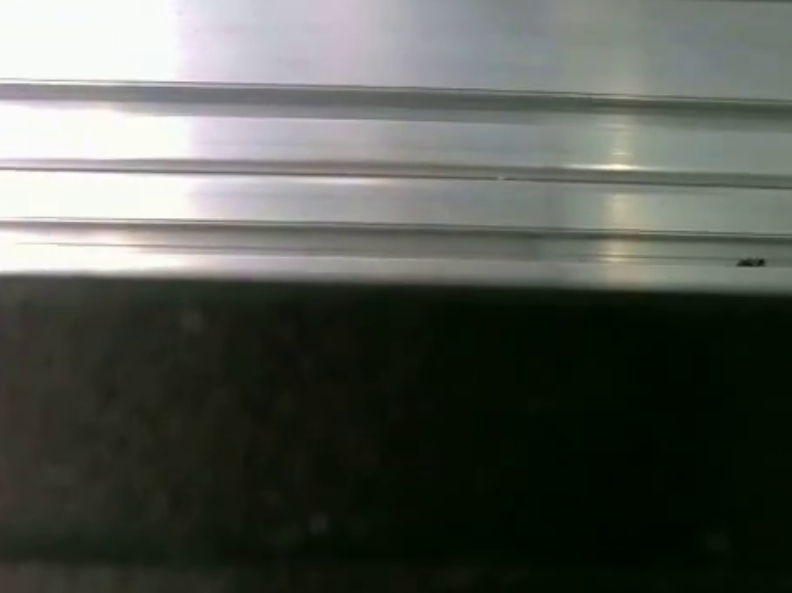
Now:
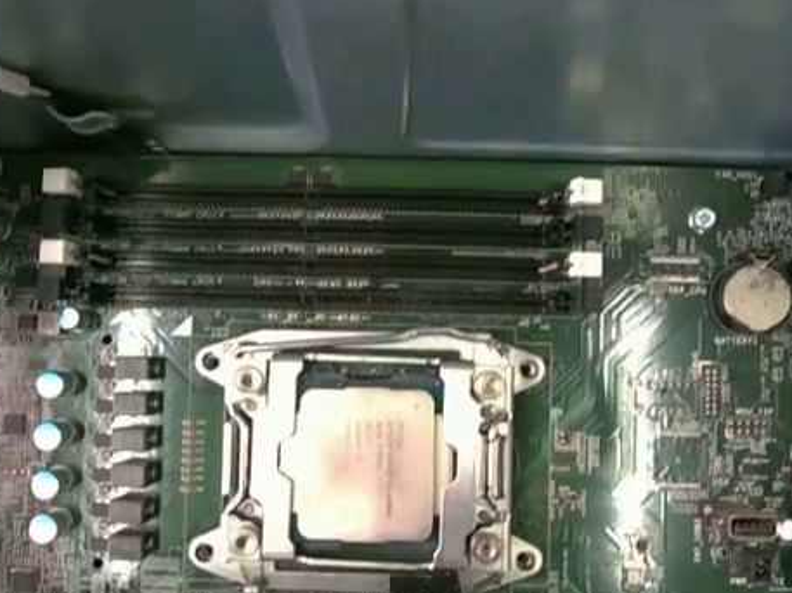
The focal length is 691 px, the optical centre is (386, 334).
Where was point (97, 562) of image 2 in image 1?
out of view
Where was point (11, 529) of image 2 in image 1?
out of view
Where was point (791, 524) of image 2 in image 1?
out of view
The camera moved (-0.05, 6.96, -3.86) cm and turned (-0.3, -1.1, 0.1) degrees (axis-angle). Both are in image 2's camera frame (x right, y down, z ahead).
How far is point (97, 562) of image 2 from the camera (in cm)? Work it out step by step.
Same point in image 1: out of view, so can't triangulate
Estimated depth ≈ 20.0 cm
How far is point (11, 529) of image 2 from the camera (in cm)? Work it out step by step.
Same point in image 1: out of view, so can't triangulate
Estimated depth ≈ 20.1 cm
